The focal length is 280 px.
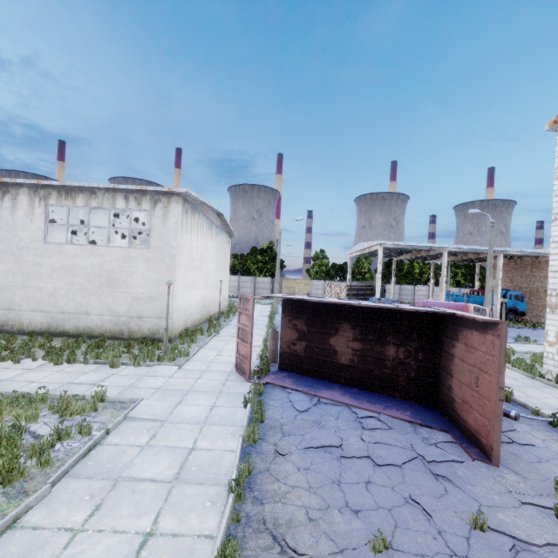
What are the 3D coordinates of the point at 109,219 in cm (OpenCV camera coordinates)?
(-901, -317, 1483)

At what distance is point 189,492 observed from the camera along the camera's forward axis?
483 centimetres

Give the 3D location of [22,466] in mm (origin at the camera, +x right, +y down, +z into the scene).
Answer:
(-4504, 3281, 4895)

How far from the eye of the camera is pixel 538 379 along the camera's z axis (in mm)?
11938

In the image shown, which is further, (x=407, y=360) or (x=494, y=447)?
(x=407, y=360)

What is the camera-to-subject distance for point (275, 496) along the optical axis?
15.9ft

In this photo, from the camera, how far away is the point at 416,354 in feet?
28.7

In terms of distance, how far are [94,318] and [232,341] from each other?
7349 mm

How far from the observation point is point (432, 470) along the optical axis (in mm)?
5676

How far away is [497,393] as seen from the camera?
5.88 meters

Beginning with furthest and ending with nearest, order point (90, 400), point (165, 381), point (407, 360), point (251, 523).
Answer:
point (165, 381)
point (407, 360)
point (90, 400)
point (251, 523)

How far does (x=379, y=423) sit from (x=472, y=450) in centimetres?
206

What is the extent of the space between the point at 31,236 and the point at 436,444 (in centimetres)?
1967

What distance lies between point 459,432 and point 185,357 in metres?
10.3

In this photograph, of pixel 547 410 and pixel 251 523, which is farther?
pixel 547 410

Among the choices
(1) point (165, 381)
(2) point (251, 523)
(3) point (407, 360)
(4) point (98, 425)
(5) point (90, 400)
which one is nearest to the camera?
(2) point (251, 523)

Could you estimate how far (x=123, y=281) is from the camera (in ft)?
48.5

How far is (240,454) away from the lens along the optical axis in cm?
583

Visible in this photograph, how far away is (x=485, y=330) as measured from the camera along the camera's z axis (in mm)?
6363

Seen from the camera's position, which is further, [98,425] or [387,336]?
[387,336]

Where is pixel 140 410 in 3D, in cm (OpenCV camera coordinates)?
(-367, 348, 740)

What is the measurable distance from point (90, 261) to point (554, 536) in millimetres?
18341

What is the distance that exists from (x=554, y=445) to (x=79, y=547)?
33.2 ft
